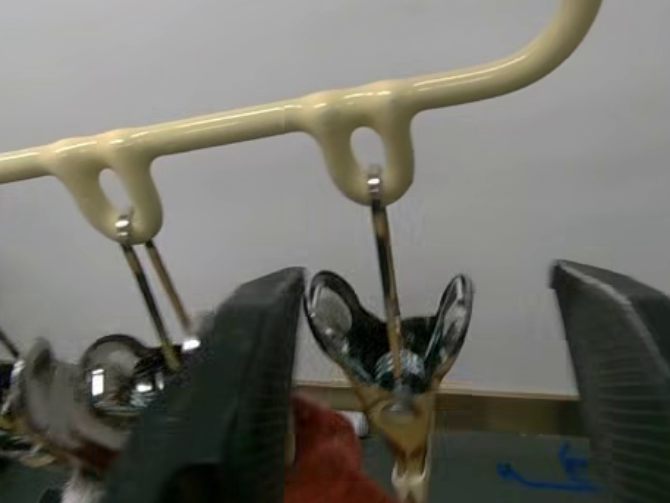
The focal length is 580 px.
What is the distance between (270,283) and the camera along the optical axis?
98mm

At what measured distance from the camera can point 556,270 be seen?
10.6 cm

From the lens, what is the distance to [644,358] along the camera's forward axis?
2.74 inches

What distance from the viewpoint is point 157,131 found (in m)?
0.147

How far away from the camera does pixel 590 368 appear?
87 mm

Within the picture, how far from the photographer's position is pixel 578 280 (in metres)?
0.093

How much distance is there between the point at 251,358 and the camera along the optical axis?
74 mm

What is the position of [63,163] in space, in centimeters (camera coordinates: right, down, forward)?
(-7.2, -2.4, 15.7)

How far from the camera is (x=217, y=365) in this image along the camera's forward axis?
2.88 inches

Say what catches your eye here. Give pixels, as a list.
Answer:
- end clip (392, 342)
